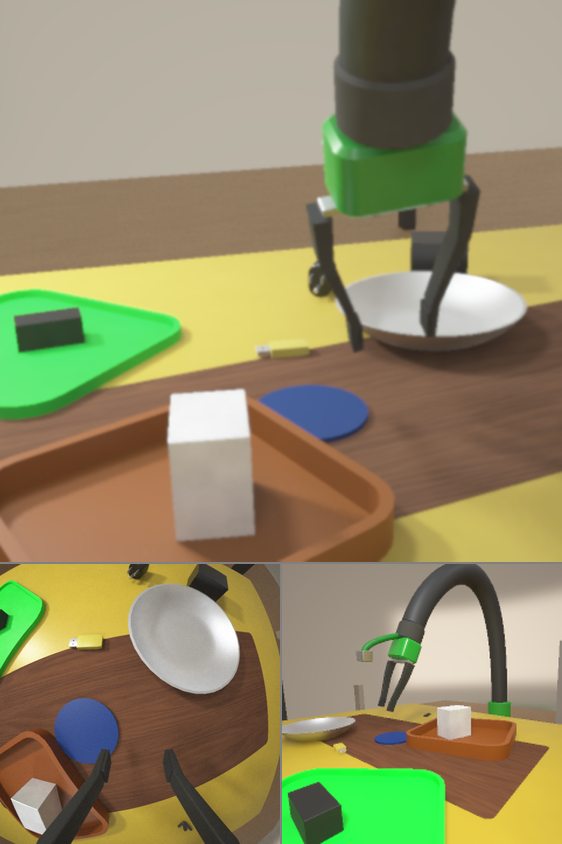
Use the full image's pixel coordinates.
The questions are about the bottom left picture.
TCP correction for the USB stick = 2.5 inches left, 3.9 inches up
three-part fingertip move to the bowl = 2.7 inches right, 4.2 inches up, 4.4 inches forward
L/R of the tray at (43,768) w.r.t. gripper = Left
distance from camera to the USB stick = 6.1 inches
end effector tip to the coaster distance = 3.2 inches
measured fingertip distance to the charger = 10.2 inches
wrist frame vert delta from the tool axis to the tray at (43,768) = 2.4 inches down
